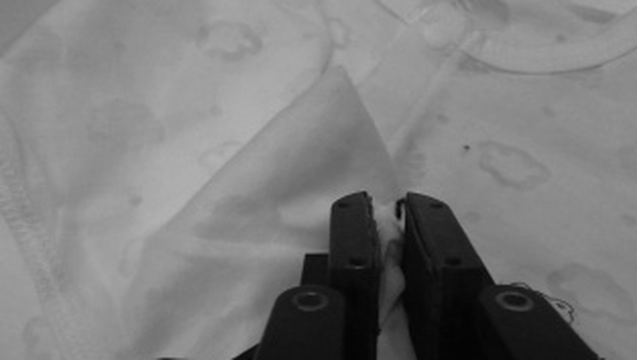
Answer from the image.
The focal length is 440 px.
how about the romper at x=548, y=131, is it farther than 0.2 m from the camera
No.

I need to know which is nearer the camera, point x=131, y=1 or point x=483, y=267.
point x=483, y=267

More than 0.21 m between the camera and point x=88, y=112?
No.

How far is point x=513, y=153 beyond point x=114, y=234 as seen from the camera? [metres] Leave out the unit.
0.021

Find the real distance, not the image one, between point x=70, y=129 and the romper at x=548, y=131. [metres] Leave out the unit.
0.121

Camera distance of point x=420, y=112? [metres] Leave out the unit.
0.128

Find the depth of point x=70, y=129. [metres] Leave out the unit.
0.101

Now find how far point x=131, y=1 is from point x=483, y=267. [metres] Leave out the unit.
0.103

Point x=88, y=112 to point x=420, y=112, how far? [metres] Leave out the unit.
0.085

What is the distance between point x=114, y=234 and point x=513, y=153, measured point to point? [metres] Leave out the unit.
0.102

